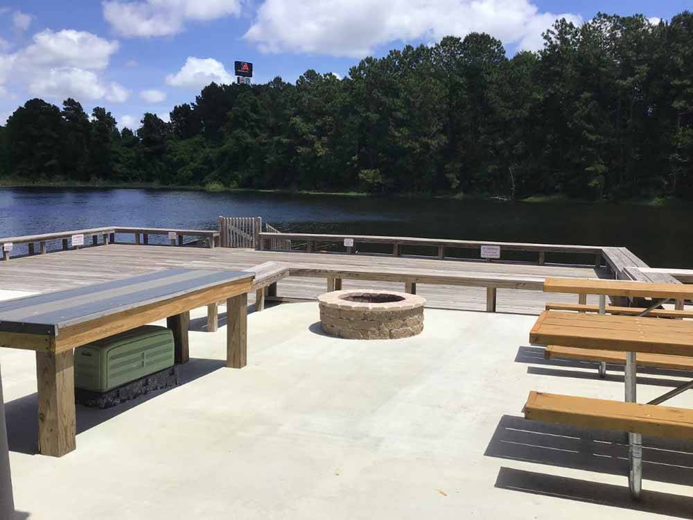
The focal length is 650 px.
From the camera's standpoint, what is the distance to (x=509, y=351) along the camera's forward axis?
226 inches

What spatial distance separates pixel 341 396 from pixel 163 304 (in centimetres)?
138

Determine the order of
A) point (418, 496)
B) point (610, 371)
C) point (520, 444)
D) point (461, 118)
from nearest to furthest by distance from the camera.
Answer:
point (418, 496), point (520, 444), point (610, 371), point (461, 118)

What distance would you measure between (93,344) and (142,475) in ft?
3.63

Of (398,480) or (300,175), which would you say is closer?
(398,480)

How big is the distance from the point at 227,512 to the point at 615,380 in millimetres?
3358

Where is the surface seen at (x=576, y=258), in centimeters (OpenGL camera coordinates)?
(912, 4, -2555)

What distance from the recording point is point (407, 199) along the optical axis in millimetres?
59625

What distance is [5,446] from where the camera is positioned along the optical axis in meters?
1.94

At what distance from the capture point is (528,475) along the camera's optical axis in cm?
325

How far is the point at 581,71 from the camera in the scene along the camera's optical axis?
5284cm

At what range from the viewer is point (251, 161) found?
255ft

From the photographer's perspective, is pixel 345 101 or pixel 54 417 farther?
pixel 345 101

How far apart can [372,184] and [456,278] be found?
190 feet

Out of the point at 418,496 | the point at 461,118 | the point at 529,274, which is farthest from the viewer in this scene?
the point at 461,118

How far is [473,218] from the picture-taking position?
38656 millimetres

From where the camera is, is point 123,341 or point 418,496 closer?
point 418,496

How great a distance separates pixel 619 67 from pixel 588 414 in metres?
54.6

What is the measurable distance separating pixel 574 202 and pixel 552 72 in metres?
11.7

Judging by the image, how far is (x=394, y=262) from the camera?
12453 mm

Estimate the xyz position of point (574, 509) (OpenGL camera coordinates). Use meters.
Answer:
(1.02, -1.12, -2.89)

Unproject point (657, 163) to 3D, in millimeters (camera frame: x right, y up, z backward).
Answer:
(24202, 7474, -50281)

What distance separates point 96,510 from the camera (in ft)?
9.25
